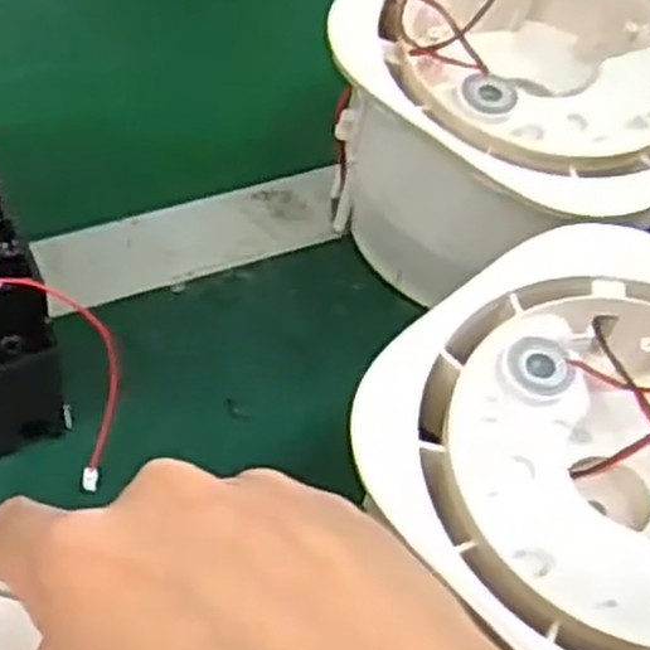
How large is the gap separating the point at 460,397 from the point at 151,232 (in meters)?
0.189

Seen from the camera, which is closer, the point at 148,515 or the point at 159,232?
the point at 148,515

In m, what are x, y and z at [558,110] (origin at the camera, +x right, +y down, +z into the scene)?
(0.081, -0.075, 0.365)

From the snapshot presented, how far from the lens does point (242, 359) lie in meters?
0.393

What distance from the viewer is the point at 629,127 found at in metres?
0.366

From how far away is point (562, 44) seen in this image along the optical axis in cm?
42.2

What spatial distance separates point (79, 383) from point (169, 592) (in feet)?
0.716

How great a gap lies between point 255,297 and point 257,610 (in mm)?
252

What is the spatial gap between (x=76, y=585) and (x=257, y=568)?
0.034m

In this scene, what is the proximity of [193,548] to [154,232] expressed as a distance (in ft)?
0.867

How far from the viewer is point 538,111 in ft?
1.190

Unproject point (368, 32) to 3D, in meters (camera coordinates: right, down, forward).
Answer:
(0.015, -0.105, 0.369)

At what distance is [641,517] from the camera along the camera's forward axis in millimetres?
305

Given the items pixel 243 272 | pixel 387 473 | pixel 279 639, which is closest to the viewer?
pixel 279 639

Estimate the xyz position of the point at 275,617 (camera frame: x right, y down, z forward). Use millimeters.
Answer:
(-8, 49, 166)

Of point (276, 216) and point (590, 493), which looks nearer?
point (590, 493)

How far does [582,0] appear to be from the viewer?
0.417m

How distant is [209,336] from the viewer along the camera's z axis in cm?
39.9

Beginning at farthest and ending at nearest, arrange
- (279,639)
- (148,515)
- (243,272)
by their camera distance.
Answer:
(243,272) > (148,515) > (279,639)

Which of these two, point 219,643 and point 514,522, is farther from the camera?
point 514,522

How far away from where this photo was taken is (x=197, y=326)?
40.2 cm

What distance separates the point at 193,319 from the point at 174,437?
0.058 meters

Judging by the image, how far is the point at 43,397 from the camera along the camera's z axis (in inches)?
13.42
